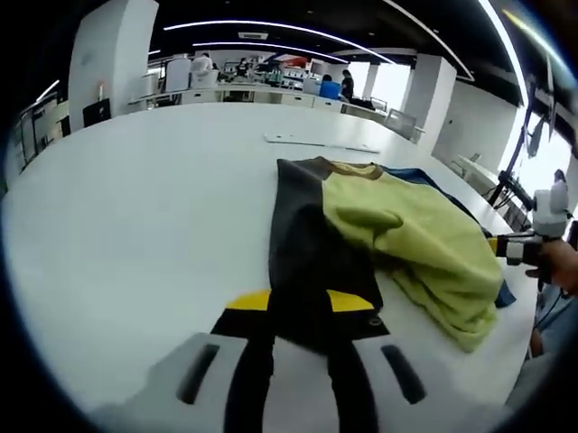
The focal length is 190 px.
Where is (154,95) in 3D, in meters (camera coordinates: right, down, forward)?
(-1.655, -1.365, 1.414)

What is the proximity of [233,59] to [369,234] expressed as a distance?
6794mm

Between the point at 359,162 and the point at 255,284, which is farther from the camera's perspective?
the point at 359,162

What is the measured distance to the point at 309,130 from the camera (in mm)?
497

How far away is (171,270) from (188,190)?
116 millimetres

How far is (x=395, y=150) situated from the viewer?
1.764 ft

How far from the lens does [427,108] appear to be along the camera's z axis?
3.007 metres

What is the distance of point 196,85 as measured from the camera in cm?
153.7

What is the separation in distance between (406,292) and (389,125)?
3.051 meters

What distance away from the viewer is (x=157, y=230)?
154mm

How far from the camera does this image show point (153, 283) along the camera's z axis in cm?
11.3

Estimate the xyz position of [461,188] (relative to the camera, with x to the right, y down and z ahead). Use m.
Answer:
(0.523, -0.079, 0.440)

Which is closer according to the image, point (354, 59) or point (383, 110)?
point (383, 110)

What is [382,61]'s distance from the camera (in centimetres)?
412.3

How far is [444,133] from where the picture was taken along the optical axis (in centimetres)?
354.8

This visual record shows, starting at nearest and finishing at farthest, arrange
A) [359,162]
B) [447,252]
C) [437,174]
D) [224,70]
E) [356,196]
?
[447,252]
[356,196]
[359,162]
[437,174]
[224,70]

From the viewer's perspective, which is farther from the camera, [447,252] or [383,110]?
[383,110]

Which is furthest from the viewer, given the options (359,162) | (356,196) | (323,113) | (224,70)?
(224,70)

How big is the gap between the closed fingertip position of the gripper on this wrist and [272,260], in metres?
0.031

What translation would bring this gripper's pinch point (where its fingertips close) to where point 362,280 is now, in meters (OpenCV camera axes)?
(0.053, 0.002, 0.012)

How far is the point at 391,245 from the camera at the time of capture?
0.139 m

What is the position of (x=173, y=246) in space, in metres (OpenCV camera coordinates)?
(-0.113, 0.031, 0.146)

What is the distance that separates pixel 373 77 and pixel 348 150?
252.39 inches

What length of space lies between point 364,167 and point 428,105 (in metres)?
4.437

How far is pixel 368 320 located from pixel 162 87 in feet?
8.461

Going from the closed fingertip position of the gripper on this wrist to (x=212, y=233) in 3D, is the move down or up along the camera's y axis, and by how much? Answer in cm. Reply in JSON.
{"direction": "up", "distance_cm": 3.1}

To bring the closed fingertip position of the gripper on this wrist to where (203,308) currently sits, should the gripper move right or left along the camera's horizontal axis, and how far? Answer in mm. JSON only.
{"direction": "left", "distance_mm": 64}
